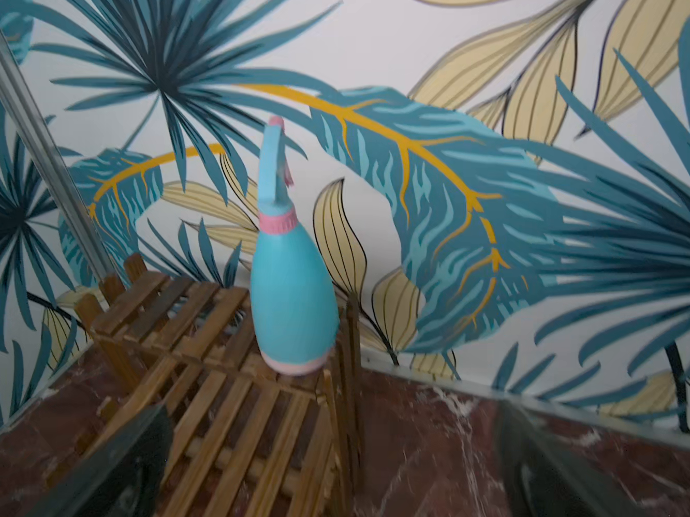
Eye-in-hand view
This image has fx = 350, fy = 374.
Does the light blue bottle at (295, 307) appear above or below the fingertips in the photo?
above
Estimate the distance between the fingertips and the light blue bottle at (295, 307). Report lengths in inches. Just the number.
8.0
